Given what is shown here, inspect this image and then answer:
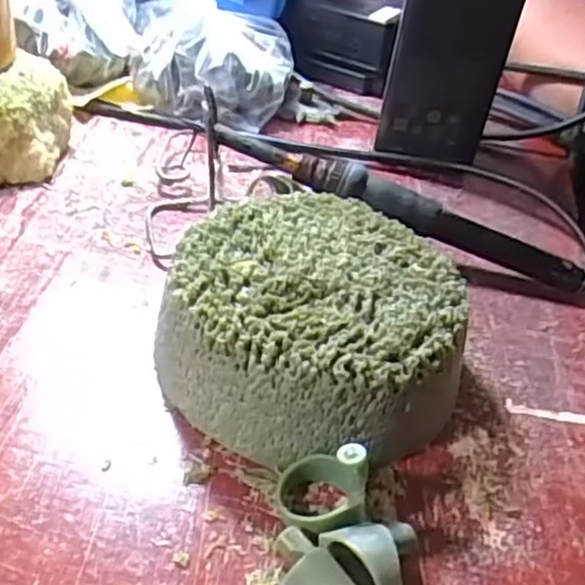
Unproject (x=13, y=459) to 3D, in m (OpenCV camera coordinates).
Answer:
(-0.090, 0.054, 0.214)

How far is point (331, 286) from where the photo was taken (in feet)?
0.753

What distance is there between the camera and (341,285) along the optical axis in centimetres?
23.1

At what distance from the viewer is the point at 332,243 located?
25.0cm

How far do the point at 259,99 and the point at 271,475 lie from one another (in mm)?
248

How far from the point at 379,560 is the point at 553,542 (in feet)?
0.231

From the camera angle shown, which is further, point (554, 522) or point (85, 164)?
point (85, 164)

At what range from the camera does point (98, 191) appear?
1.113 ft

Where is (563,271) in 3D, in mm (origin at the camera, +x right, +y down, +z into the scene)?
(118, -9, 314)

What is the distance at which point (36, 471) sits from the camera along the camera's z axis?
21.1 cm

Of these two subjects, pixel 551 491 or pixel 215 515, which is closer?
pixel 215 515

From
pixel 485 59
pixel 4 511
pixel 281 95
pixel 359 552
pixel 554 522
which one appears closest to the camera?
pixel 359 552

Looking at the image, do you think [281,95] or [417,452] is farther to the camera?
[281,95]

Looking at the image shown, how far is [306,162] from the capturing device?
0.313 metres

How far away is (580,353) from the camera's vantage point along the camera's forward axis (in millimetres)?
288

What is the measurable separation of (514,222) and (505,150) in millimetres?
76

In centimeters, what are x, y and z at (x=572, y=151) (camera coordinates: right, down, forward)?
(16.4, -8.3, 42.6)

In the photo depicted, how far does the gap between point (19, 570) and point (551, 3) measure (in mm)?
463

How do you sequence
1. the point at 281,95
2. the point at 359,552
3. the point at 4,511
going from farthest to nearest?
1. the point at 281,95
2. the point at 4,511
3. the point at 359,552

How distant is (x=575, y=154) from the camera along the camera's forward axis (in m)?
0.426

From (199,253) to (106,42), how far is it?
21.8cm

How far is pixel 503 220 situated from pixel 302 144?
117 mm

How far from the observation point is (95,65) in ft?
1.337
